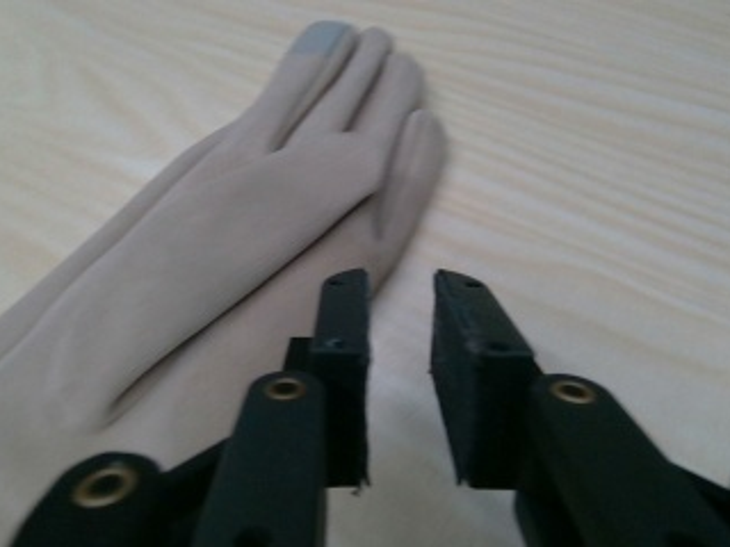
1. depth of the surface at <128, 276>
[m]
around 0.120 m
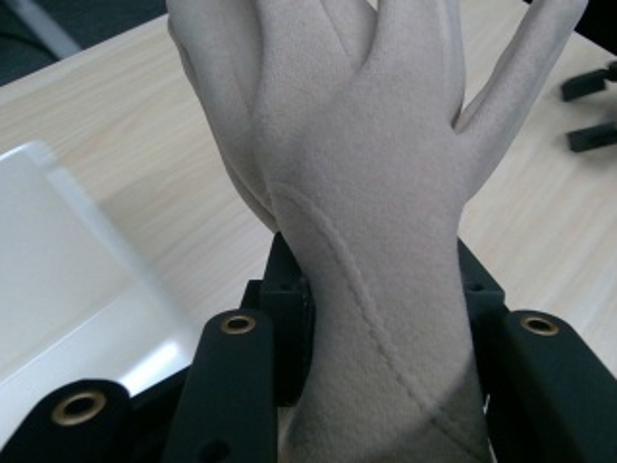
2. depth of the surface at <442, 423>
[m]
around 0.067 m
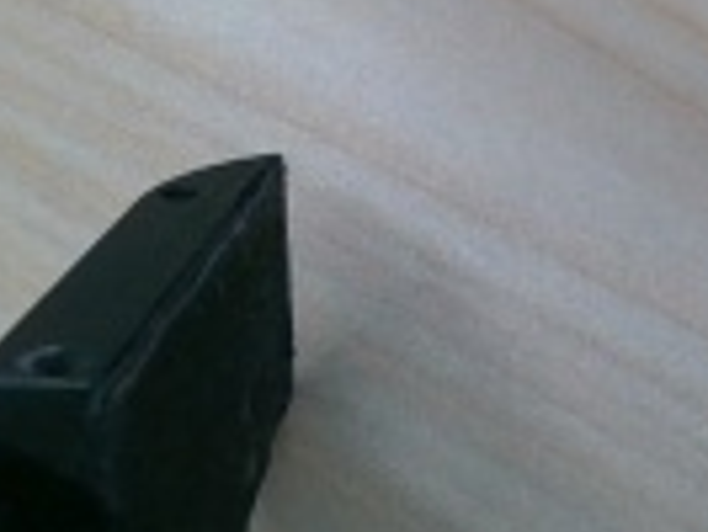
3. depth of the surface at <130, 263>
[m]
around 0.078 m
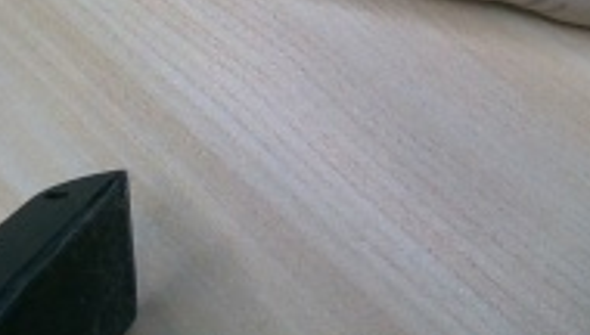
4. depth of the surface at <287, 79>
[m]
around 0.123 m
